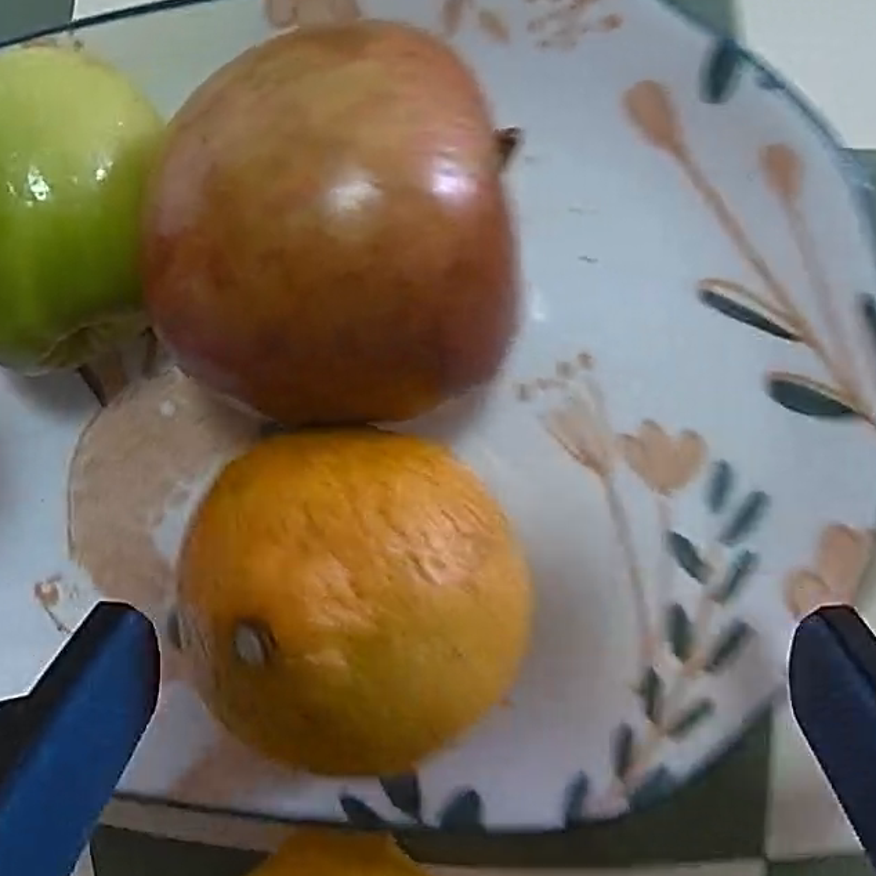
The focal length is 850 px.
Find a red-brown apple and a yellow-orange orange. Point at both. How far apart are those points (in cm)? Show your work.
Red-brown apple: pixel (330, 221), depth ≈ 10.8 cm
Yellow-orange orange: pixel (354, 598), depth ≈ 10.7 cm
Offset across the image ≈ 4.9 cm
Depth offset = 10.8 - 10.7 = 0.1 cm
Distance = sqrt(offset across the image^2 + depth offset^2) = sqrt(4.9^2 + 0.1^2) = 4.9 cm
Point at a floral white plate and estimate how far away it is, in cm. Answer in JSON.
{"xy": [750, 270], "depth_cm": 14.8}
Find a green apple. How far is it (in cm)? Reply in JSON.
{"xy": [37, 209], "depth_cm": 12.3}
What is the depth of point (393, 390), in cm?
12.2
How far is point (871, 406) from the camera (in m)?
0.132
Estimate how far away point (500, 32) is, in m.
0.151
